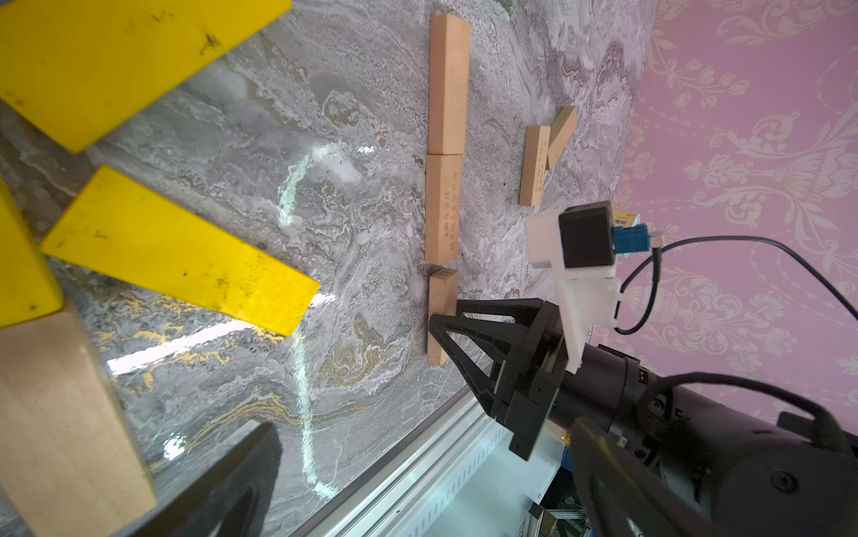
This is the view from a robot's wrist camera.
### How far must the end effector travel sideways and vertically to aim directly at the plain wooden bar at (442, 164)? (in millimeters)
12 right, then 52 up

### Which one, up or down in the camera frame, makes the tool point straight at the tan wooden building block at (537, 133)?
up

### In the wrist camera's image, what's the vertical gap between the tan wood building block at (448, 28) and the gripper's pointing direction? (in millimeters)
124 up

### Along the gripper's pointing direction, how far is the fingertip plane from the plain wooden bar at (442, 164)? (in millimeters) Leave out the unit.
150

### Sideways distance, fingertips to the tan wooden building block at (537, 133)? (in millimeters)
111 right

### How far forward along the approach axis does the tan wood building block at (448, 28) sit relative to the gripper's fingertips? (in millimeters) Leave out the unit.
159

### Tell me how much farther the gripper must advance to line up with the tan wooden building block at (537, 133). (in millimeters) Leave out the unit.
257

